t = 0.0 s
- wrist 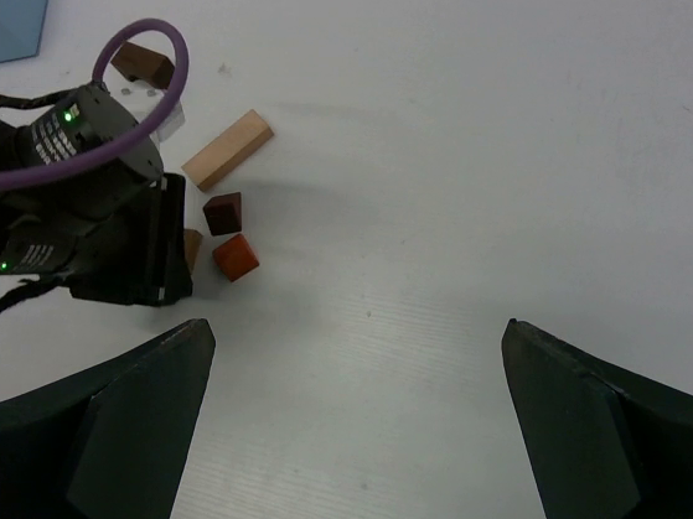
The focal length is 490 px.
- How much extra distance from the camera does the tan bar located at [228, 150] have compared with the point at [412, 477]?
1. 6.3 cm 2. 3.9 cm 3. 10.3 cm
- 3
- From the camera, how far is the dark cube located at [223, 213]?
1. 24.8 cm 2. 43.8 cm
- 2
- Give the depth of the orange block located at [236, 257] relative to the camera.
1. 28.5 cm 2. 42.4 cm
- 2
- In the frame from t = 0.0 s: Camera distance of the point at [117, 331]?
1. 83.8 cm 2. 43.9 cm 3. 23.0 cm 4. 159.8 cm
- 2
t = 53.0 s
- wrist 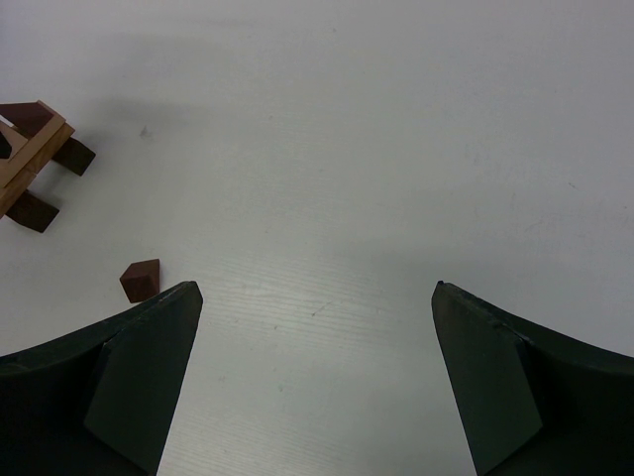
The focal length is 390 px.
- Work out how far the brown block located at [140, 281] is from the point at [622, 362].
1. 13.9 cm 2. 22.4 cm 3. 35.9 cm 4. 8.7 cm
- 3
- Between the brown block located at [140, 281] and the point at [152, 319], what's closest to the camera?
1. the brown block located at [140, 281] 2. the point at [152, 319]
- 2
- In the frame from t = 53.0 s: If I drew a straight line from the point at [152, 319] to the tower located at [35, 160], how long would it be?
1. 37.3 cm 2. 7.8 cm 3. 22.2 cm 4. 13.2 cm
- 1
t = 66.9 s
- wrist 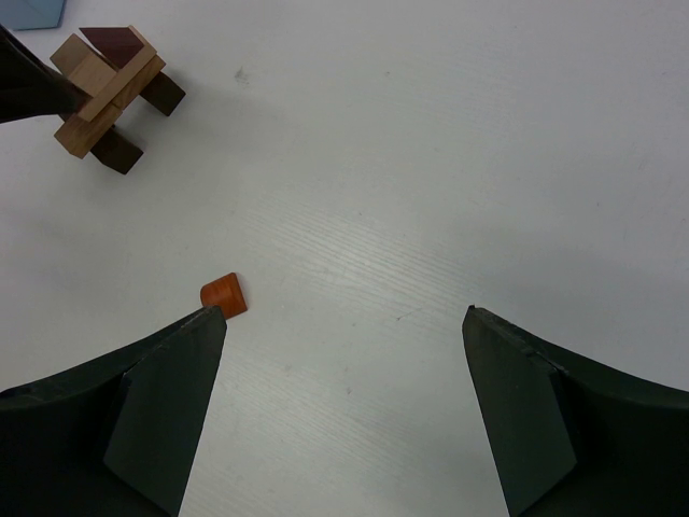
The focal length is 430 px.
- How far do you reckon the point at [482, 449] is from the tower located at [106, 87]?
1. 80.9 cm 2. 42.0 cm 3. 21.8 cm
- 2
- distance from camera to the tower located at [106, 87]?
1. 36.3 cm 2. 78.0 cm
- 1
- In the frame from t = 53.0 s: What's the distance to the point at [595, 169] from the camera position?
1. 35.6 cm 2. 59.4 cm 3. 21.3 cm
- 1
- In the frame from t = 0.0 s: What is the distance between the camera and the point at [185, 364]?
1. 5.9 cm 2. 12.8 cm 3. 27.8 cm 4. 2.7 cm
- 2
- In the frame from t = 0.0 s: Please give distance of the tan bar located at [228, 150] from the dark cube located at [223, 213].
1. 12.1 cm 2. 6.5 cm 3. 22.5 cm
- 2
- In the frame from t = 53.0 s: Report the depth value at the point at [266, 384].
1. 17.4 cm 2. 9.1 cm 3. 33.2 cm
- 3
